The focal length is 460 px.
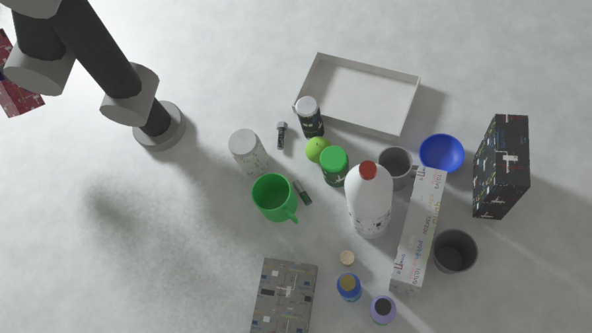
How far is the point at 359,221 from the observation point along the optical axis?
92.3cm

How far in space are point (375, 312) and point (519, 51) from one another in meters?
0.76

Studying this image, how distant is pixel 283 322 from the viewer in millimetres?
969

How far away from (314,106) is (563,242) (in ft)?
1.97

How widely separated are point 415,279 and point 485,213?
0.26m

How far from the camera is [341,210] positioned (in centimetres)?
107.2

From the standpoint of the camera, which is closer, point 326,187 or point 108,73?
point 108,73

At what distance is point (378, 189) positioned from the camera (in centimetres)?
80.1

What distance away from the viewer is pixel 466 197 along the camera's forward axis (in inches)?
40.81

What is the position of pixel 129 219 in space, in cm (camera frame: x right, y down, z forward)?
(-41.6, 13.3, 115.2)

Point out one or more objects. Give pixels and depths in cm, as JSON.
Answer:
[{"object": "bolt", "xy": [281, 134], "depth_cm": 115.2}, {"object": "cylinder", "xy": [347, 258], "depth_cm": 100.1}, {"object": "battery", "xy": [302, 192], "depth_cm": 108.5}, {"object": "bottle", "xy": [382, 310], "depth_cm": 83.6}]

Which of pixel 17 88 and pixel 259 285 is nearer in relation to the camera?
pixel 259 285

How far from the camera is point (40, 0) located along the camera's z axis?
0.70 meters

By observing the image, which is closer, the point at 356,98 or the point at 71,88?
the point at 356,98

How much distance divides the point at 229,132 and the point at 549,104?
0.78 m

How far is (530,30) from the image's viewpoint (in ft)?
3.85

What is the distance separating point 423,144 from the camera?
1.07m

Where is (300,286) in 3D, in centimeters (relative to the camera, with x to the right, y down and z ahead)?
(0.9, 25.7, 99.2)
